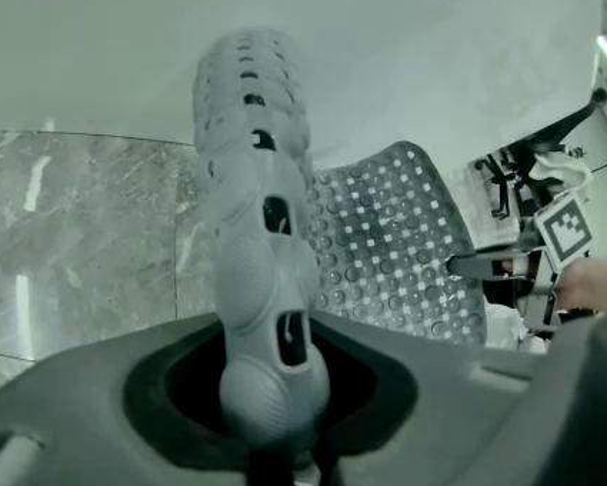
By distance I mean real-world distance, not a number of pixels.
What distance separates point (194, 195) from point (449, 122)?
1.580 ft

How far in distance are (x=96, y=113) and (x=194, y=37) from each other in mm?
186

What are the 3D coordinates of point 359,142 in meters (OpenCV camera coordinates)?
(0.112, -0.188, 0.384)

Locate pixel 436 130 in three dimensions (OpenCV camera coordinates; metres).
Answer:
(0.274, -0.211, 0.373)

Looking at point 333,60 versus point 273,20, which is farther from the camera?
point 333,60

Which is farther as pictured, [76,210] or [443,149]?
[443,149]

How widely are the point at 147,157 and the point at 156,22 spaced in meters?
0.206

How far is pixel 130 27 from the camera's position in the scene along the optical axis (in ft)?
0.316

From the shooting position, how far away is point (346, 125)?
32.6 centimetres

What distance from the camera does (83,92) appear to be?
13.7 centimetres

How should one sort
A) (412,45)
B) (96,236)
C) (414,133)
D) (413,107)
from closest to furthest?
(412,45), (96,236), (413,107), (414,133)

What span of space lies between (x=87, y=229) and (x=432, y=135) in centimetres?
62.5

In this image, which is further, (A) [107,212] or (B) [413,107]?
(B) [413,107]

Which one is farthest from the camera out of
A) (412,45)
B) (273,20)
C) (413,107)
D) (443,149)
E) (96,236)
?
(443,149)

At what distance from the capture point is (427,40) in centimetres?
17.2

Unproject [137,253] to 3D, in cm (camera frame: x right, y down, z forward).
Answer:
(-22.7, 2.3, 24.8)

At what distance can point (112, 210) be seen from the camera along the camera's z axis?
0.229 metres

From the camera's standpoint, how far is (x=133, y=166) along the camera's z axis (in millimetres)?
247

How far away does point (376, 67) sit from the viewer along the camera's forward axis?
0.698ft

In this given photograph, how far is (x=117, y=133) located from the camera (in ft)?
0.739

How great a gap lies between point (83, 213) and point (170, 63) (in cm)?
23.5

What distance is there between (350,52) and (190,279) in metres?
0.362

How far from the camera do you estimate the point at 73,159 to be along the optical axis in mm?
192
